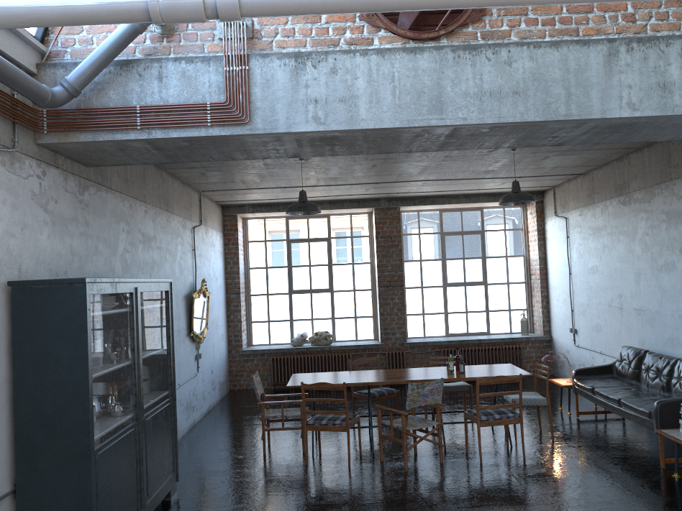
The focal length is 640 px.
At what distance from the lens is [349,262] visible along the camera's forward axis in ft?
47.0

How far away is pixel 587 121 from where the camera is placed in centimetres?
531

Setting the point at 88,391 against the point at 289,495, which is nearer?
the point at 88,391

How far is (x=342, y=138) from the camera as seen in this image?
5548mm

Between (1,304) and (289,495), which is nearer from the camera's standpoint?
(1,304)

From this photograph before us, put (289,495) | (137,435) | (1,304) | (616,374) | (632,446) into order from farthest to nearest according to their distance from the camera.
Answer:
(616,374)
(632,446)
(289,495)
(137,435)
(1,304)

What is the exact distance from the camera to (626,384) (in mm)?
8723

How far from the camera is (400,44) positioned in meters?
5.36

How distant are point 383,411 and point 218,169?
472cm

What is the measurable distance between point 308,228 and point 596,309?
6.32 meters

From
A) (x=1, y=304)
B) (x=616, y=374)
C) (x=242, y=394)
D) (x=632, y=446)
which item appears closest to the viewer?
(x=1, y=304)

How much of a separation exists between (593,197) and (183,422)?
763 centimetres

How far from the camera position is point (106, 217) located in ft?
22.2

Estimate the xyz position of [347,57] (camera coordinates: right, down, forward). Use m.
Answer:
(0.06, -1.63, 5.25)

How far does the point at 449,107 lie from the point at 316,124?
110 cm

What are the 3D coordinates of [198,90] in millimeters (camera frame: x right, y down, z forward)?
(-1174, -1355, 5245)

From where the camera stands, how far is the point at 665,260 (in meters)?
8.54

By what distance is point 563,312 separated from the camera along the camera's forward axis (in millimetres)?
12609

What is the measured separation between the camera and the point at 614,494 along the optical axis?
6152mm

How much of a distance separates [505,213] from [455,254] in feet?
4.86

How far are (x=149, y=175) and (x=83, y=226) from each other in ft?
7.79

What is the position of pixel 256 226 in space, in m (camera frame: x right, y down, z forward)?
(-1.90, -0.66, 14.36)

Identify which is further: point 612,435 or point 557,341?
point 557,341
